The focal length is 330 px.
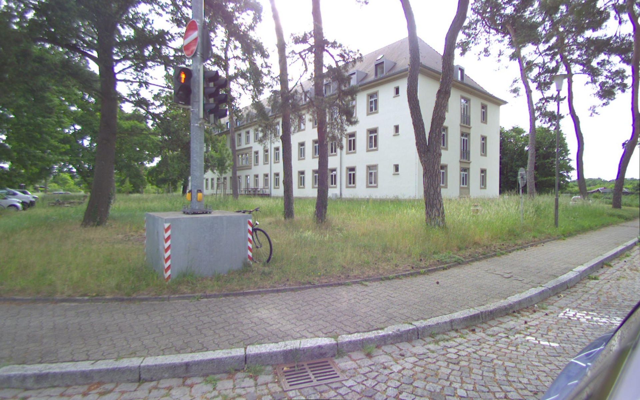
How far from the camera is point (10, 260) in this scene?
577cm

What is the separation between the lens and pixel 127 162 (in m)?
41.2

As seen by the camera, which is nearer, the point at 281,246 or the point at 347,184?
the point at 281,246

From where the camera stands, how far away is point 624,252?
876cm

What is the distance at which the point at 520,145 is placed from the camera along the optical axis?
3104 inches

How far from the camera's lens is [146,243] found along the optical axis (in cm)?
588

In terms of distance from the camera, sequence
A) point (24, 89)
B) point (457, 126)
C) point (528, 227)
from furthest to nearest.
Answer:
point (457, 126) → point (528, 227) → point (24, 89)

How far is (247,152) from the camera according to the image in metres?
52.8

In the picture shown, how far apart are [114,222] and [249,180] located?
1634 inches

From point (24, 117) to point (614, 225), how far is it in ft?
109

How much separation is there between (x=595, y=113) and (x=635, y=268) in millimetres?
27211

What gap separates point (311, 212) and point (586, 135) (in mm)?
30657

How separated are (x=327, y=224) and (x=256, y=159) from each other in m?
40.9

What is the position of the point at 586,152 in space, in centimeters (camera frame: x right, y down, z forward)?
(2443, -376, 2980)

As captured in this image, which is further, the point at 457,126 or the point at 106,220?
the point at 457,126

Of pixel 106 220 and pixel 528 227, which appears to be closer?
pixel 528 227

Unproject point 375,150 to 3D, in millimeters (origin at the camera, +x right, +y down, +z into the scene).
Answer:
(5815, -4348, 32392)

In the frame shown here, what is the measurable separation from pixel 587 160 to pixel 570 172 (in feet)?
177

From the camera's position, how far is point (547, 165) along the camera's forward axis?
247ft

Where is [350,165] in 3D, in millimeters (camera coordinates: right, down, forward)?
(3652, -3089, 35051)

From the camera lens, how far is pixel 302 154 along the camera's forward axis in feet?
137

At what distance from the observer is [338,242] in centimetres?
793

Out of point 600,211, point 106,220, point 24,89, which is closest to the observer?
point 24,89
